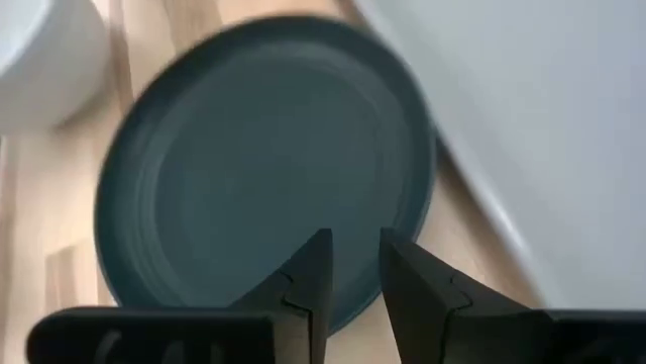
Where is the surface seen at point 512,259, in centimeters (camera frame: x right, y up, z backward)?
(8.8, -3.6, -15.4)

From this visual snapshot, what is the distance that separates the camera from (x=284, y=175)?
19.2cm

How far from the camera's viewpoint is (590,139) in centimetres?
16.1

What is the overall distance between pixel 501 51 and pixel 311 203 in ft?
0.464

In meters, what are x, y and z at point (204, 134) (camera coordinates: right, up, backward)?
(-0.078, 0.032, -0.214)

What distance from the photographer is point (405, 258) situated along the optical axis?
81 millimetres

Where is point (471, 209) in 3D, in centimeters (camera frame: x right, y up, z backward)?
(7.5, -1.3, -16.6)

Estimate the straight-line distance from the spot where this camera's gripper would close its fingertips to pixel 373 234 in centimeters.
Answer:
5.2

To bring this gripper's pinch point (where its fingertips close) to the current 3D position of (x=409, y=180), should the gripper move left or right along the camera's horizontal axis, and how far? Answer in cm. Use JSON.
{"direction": "right", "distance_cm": 3.1}

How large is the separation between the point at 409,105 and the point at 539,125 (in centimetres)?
6.8

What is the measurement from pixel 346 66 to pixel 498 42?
9.0cm

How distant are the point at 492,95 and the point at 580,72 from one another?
1.80 inches

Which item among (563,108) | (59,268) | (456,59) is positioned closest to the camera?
(563,108)

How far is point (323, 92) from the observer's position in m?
0.200

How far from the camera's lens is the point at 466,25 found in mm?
201

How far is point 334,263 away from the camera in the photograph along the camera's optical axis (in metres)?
0.158

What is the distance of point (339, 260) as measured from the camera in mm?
158

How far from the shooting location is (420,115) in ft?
0.549

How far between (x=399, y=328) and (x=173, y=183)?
17.4cm

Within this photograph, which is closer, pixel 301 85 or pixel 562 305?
pixel 562 305

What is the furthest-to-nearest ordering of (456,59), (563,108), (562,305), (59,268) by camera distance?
(59,268), (456,59), (563,108), (562,305)

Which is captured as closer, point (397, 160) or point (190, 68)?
point (397, 160)

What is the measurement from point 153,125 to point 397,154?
0.515 feet

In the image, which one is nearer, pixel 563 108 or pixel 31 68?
pixel 563 108

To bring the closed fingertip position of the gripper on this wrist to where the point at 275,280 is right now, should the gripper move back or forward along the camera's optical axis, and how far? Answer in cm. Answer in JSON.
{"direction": "back", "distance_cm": 4.0}

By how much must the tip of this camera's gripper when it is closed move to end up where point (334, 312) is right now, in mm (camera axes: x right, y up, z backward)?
(-6, -37, -33)

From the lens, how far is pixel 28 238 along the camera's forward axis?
0.241m
